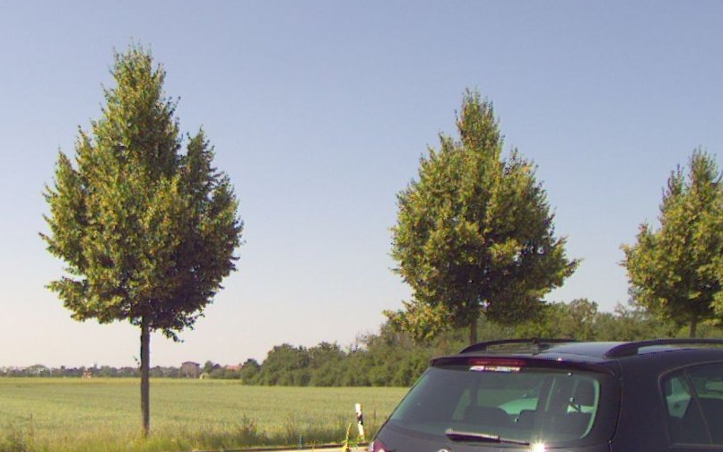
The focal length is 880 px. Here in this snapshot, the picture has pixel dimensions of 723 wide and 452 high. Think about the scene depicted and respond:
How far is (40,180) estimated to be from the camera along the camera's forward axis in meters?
21.8

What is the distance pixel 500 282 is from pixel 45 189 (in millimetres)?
15163

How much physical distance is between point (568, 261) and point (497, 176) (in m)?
3.52

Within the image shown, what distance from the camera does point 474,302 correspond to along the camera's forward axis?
31918mm

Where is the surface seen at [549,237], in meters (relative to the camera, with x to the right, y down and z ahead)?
(5.98, 0.45, 30.82)

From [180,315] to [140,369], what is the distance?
1.80m

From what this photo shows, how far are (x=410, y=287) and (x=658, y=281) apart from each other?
1119 centimetres

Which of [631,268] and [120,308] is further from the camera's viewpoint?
[631,268]

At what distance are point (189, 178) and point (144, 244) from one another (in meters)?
3.48

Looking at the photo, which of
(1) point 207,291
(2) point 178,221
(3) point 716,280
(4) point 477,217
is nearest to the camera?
(2) point 178,221

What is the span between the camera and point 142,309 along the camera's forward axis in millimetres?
21800

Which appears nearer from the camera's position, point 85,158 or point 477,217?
point 85,158

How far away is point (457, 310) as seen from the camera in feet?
98.0

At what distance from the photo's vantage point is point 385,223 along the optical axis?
30.6 metres

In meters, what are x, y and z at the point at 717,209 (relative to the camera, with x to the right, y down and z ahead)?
(13.37, -0.41, 37.68)

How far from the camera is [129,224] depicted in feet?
68.7

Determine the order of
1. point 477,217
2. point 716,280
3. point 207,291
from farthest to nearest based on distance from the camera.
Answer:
point 716,280 → point 477,217 → point 207,291

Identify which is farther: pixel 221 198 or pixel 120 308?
pixel 221 198

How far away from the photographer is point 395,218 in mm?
31860

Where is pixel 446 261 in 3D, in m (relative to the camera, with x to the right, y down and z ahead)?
(2.65, 1.14, 29.89)

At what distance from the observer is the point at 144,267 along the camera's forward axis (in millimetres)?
20315

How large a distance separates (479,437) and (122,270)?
18.0m

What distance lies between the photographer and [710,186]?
124 feet
